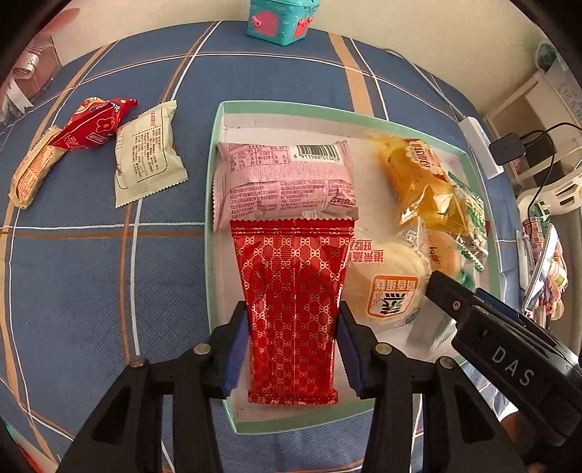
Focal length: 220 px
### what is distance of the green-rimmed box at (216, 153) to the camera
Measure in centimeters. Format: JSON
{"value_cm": 13.2}

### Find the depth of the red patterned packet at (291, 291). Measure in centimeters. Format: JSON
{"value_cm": 10.4}

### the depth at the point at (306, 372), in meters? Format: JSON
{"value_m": 0.110}

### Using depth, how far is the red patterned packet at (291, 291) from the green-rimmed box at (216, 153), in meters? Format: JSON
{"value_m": 0.100}

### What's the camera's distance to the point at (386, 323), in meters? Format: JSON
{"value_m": 0.122}

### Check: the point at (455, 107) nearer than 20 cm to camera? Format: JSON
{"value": false}

